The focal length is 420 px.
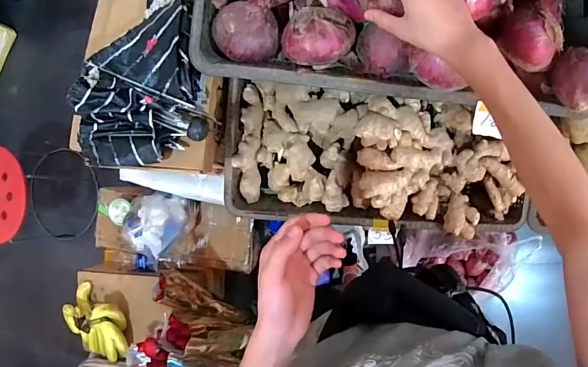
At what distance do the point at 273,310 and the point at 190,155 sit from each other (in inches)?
13.76

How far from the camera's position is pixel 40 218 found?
1.65 metres

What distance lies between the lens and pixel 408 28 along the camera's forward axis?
1.365 ft

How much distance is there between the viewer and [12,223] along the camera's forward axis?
1.13 metres

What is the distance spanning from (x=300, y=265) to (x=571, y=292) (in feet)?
0.90

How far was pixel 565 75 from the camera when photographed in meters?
0.46

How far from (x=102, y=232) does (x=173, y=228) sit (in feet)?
0.99

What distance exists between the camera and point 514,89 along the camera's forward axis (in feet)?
1.19

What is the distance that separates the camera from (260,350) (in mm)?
402

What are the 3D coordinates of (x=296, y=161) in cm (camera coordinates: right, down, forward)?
(0.4, -4.1, 79.2)

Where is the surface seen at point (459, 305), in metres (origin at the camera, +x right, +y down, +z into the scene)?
(0.229, 0.174, 0.544)

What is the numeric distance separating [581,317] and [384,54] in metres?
0.40

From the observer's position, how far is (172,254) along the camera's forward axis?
1214mm

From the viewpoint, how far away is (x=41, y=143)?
1643 millimetres

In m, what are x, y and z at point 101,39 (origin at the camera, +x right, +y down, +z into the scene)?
(-0.366, -0.264, 0.704)

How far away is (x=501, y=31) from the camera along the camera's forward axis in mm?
492
